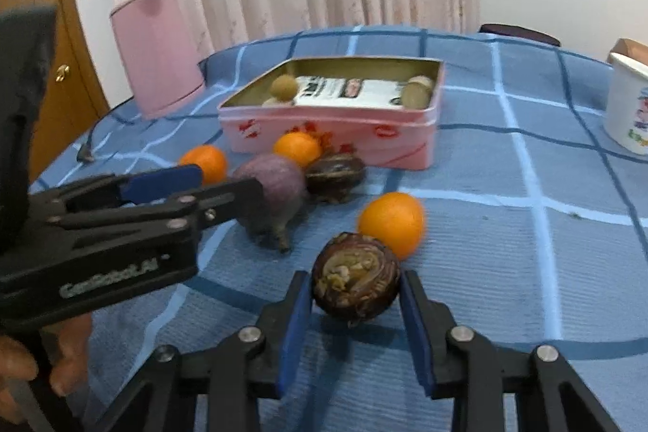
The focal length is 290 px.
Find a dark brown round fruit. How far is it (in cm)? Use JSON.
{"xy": [355, 272], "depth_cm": 10.7}
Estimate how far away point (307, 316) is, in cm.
10.5
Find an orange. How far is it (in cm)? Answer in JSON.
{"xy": [395, 218], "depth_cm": 14.5}
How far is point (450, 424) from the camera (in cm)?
9.2
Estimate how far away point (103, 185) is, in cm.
12.0
